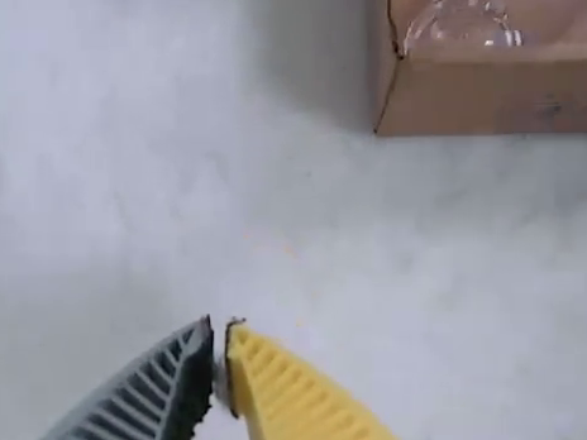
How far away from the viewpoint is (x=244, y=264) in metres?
0.176

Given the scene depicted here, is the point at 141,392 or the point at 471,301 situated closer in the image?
the point at 141,392

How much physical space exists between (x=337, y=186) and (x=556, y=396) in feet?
0.286

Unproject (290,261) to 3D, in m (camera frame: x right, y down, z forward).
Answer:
(-0.001, 0.013, 0.176)

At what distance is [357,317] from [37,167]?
4.46 inches

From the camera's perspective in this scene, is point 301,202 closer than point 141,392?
No

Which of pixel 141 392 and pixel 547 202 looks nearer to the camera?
pixel 141 392

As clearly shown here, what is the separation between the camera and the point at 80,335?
0.171 metres

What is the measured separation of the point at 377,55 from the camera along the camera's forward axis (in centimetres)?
17.4

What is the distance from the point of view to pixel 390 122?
17.6cm

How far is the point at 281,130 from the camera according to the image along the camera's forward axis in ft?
0.607

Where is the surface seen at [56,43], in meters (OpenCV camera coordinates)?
(-0.081, -0.060, 0.191)

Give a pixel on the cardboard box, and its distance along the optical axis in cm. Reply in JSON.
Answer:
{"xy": [516, 95], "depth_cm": 16.2}

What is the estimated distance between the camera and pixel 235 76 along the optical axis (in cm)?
18.9

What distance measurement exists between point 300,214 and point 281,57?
0.053 m

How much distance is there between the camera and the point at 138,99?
187mm

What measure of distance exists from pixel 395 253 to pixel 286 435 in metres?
0.091

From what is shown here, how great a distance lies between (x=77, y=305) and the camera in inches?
6.81
